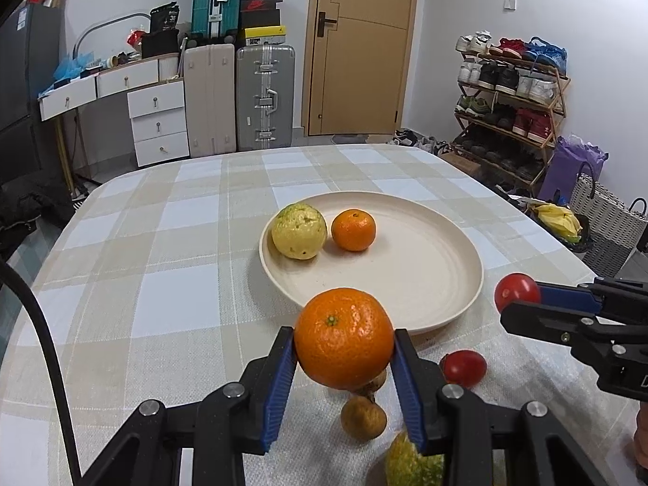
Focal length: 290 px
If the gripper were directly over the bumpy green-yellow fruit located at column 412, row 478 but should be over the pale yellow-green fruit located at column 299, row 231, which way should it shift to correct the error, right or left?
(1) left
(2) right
1
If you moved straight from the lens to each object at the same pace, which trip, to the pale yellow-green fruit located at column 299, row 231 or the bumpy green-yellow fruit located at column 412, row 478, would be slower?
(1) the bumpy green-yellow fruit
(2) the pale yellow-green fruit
2
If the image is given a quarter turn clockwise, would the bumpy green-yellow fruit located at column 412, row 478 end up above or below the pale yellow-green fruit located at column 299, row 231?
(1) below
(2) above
1
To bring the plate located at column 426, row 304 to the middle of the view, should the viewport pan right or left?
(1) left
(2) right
2
